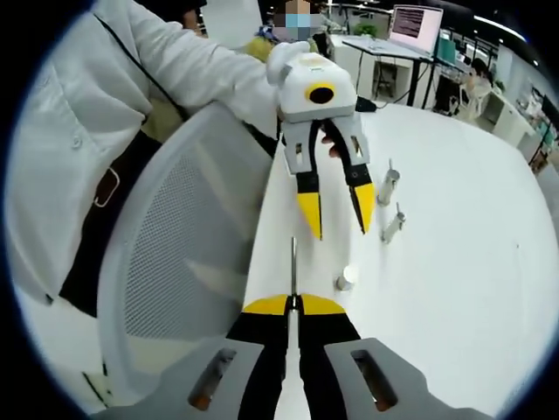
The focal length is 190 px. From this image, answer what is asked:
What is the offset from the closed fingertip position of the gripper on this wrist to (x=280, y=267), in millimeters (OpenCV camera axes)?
(-14, 11, 117)

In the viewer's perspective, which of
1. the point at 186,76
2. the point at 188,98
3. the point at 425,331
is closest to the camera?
the point at 425,331

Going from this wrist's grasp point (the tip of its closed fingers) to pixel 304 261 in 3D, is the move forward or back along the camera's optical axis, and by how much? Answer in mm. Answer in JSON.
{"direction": "forward", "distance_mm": 116}

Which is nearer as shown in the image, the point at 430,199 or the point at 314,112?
the point at 314,112

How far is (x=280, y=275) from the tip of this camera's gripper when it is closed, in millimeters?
114

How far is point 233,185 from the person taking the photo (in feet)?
0.99

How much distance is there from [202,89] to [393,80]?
2391 mm

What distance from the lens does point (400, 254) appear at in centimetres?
22.3

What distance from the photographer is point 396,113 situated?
0.41m

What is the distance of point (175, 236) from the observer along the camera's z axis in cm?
21.0

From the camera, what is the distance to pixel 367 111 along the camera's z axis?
1.350ft

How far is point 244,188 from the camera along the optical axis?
32.2cm

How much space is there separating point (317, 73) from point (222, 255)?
0.881ft

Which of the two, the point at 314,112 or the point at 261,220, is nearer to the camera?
the point at 314,112

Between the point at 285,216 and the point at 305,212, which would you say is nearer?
the point at 305,212

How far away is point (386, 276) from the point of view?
0.694 feet

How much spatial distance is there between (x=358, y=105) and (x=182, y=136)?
1.385 feet

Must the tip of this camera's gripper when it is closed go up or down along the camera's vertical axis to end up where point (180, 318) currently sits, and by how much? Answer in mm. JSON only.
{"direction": "down", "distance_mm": 70}

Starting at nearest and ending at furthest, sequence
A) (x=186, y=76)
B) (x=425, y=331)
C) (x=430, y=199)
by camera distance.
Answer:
(x=425, y=331)
(x=186, y=76)
(x=430, y=199)

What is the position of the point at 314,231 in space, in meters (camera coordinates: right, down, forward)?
(0.026, 0.018, 0.181)

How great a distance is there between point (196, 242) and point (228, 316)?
12.1cm

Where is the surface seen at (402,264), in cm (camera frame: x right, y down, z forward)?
(15.8, 7.1, 21.5)

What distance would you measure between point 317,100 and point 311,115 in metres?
0.03

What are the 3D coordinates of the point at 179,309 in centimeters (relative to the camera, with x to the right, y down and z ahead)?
(-13.6, 12.0, 18.0)

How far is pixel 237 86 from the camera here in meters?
0.23

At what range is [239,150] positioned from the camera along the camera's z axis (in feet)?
1.01

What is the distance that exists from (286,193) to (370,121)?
30.1cm
